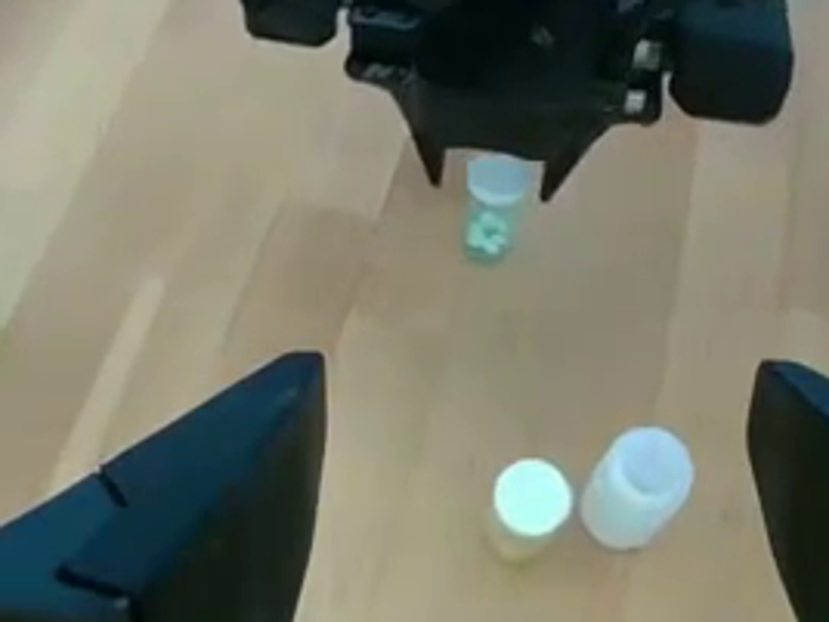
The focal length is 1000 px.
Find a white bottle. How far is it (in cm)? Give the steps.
Location: (644, 475)
Edges: (602, 464), (672, 514)
Apparent size = sqrt((672 - 602)**2 + (514 - 464)**2) = 86 px
Real size ~ 3.0 cm
Distance from the camera = focal length * real size / apparent size = 1000 * 3.0 / 86 = 34.9 cm
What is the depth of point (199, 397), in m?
0.426
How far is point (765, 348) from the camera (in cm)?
44.9
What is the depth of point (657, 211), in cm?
48.1
